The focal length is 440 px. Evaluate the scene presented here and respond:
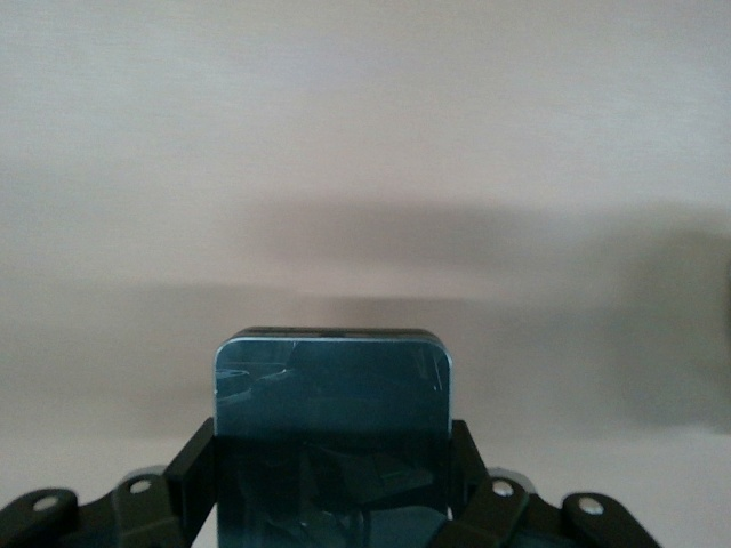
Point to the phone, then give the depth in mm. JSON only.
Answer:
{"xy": [331, 428], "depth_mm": 130}

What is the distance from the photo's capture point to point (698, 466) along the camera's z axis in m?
0.283

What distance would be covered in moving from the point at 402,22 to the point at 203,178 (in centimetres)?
11.6

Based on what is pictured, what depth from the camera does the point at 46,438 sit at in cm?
23.5

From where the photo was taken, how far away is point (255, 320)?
22.9cm

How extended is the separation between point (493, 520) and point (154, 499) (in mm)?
80

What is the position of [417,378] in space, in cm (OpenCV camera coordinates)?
(1.4, 3.0, 13.0)

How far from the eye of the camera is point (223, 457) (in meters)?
0.130

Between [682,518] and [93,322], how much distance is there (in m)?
0.382

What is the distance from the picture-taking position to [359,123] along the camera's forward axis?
0.208 m

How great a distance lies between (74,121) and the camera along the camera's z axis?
7.72 inches

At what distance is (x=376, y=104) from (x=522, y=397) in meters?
0.181

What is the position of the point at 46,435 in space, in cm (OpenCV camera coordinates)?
(-17.2, 8.6, 23.4)

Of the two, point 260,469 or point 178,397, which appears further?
point 178,397

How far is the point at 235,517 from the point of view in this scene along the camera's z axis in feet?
0.430

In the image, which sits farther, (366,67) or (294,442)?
(366,67)

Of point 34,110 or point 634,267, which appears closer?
point 34,110

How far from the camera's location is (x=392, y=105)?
207mm
